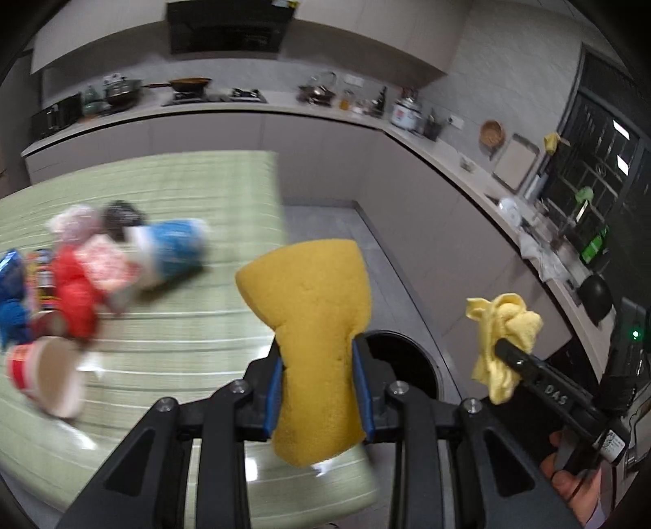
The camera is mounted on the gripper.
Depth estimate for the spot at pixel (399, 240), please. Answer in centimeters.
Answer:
161.4 cm
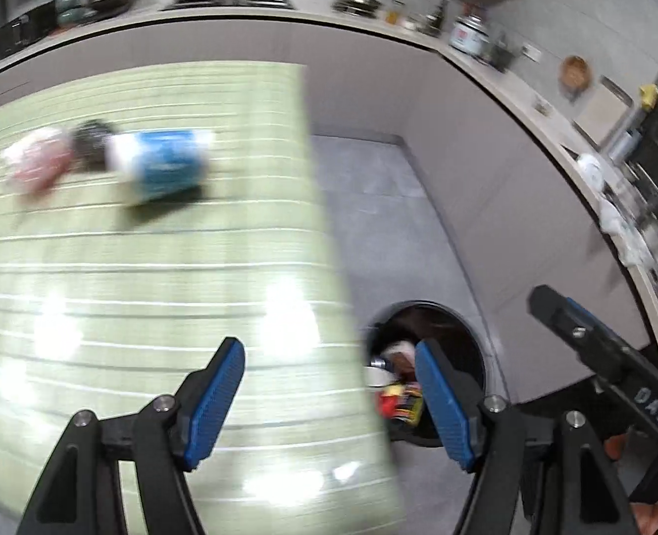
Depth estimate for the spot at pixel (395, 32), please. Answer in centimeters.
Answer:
129.7 cm
